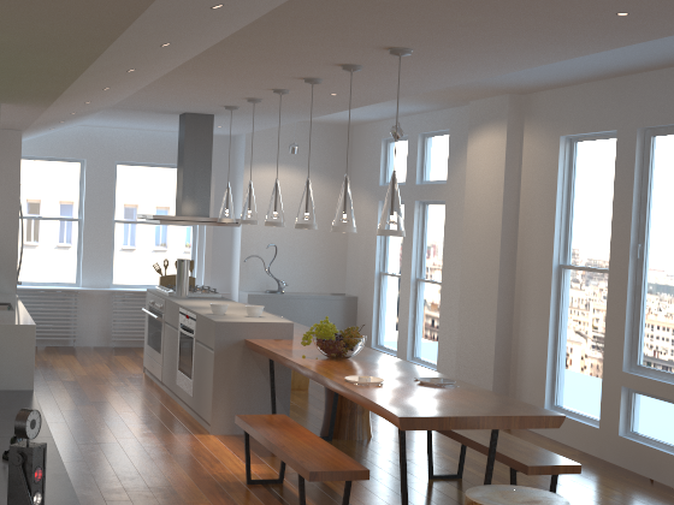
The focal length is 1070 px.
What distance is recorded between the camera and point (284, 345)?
24.6 ft

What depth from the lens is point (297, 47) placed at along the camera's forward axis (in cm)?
574

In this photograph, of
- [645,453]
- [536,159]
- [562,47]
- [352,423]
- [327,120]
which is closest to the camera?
[562,47]

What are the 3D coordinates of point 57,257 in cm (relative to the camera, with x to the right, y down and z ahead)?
(-322, 6, 1211)

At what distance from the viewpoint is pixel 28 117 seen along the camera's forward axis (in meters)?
7.91

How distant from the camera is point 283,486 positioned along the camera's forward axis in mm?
6371

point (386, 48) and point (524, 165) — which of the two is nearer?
point (386, 48)

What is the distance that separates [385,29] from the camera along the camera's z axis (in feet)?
16.7

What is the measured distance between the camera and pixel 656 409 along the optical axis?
7250 millimetres

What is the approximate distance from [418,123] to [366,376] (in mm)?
5247

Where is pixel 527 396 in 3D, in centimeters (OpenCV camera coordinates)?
(153, 116, 866)

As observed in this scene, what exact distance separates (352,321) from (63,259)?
11.2 feet

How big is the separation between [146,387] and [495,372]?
10.2ft

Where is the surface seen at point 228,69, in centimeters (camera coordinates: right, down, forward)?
(-69, -116, 671)

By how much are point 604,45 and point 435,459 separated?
10.6 ft

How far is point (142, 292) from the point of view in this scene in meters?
12.4

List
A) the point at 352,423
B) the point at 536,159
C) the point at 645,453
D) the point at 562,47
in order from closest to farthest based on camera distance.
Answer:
1. the point at 562,47
2. the point at 645,453
3. the point at 352,423
4. the point at 536,159

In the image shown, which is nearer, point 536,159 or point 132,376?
point 536,159

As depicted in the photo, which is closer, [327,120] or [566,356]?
[566,356]

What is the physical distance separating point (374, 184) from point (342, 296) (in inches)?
52.7

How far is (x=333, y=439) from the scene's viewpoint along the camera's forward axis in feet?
25.6

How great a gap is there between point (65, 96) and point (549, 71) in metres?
3.32

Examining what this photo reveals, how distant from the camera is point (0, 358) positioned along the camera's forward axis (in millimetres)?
6969
